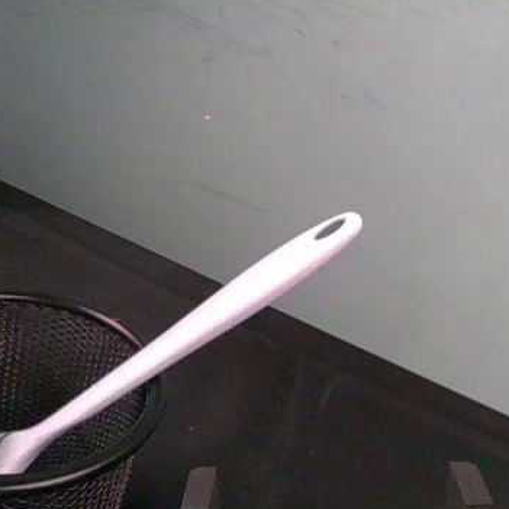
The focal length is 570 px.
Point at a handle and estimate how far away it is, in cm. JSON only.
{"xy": [309, 251], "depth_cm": 18.0}
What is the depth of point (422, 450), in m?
0.36
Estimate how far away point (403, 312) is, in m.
0.76
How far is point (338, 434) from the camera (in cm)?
35.3
